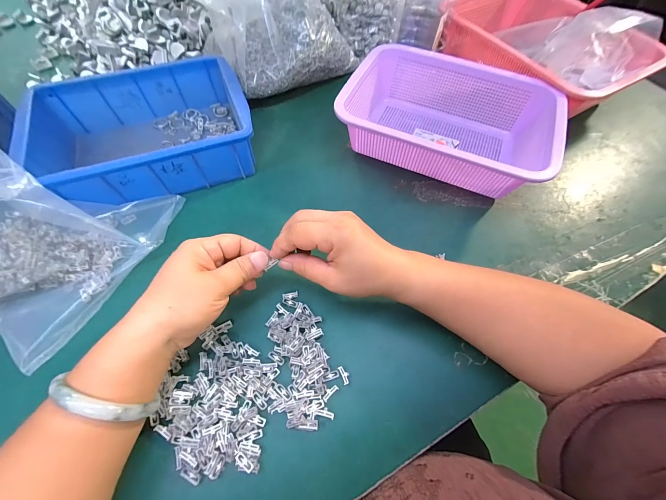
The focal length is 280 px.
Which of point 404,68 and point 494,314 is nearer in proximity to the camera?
point 494,314

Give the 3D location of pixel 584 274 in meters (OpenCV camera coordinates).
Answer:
(0.286, 0.028, 0.318)

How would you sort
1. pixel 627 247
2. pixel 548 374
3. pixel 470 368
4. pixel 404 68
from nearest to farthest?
pixel 548 374, pixel 470 368, pixel 627 247, pixel 404 68

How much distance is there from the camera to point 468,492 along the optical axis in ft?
0.628

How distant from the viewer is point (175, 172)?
33.2cm

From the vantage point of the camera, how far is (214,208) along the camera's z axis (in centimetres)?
35.3

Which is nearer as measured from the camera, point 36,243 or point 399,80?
point 36,243

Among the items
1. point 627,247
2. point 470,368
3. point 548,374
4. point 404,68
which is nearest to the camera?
point 548,374

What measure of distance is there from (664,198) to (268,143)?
1.750ft

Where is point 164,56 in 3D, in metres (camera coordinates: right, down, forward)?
(-0.276, -0.316, 0.458)

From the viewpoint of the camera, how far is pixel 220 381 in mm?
252

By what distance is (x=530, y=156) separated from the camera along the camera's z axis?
34.9 cm

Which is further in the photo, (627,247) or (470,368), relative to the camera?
(627,247)

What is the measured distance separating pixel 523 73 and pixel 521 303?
0.345 m

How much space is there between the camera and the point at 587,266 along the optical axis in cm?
32.2

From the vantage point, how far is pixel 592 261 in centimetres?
32.6

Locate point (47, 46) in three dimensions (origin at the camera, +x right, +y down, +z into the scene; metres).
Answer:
(-0.494, -0.351, 0.484)

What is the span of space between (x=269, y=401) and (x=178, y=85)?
1.409 ft

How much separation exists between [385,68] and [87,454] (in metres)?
0.525

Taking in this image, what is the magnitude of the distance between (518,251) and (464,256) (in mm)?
66

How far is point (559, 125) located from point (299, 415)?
42.3 cm

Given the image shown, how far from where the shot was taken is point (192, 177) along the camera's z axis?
346 mm

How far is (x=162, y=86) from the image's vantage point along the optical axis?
1.283ft
